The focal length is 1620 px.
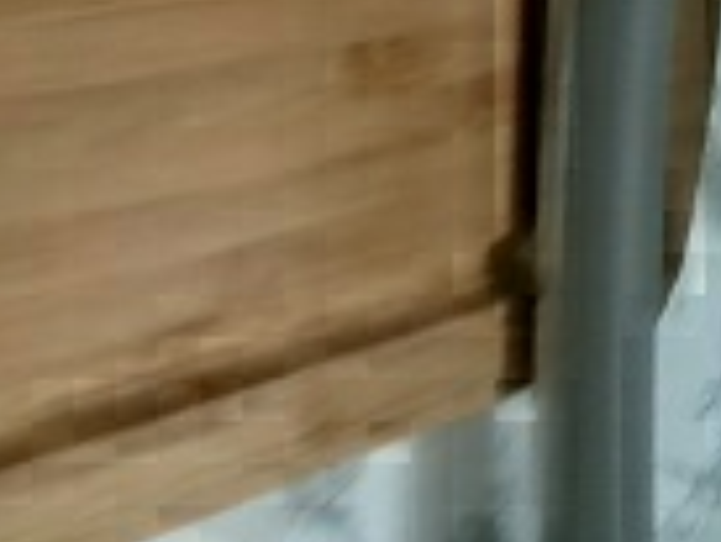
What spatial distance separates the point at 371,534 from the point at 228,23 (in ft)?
0.308

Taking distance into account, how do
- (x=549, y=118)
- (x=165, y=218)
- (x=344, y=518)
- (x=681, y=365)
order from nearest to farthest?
(x=165, y=218), (x=549, y=118), (x=344, y=518), (x=681, y=365)

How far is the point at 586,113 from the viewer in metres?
0.216

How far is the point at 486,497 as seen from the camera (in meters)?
0.267

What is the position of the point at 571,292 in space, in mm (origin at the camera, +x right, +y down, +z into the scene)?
(28, 3, 224)

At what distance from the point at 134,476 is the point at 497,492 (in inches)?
3.68

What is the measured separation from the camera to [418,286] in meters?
0.218

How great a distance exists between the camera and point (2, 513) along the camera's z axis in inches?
6.95

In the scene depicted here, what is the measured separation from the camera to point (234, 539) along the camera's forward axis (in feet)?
0.751

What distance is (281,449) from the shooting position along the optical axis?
20.4cm

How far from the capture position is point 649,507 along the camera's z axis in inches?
9.29

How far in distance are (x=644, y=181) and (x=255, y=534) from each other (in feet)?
0.240

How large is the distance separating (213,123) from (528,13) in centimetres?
5.8

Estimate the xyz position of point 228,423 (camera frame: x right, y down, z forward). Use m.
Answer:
(-0.016, 0.018, 0.197)

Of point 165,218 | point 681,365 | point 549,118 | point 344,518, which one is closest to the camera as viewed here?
point 165,218

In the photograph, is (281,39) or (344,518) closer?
(281,39)

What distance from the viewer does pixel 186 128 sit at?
0.606ft

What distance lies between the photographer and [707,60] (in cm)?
25.1

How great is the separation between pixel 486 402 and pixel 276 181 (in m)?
0.053

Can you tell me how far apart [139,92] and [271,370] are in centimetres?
4.2

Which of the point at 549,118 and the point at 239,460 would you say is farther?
the point at 549,118

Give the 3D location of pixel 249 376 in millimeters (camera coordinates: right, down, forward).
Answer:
(-14, 13, 200)

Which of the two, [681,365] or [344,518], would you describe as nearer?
[344,518]
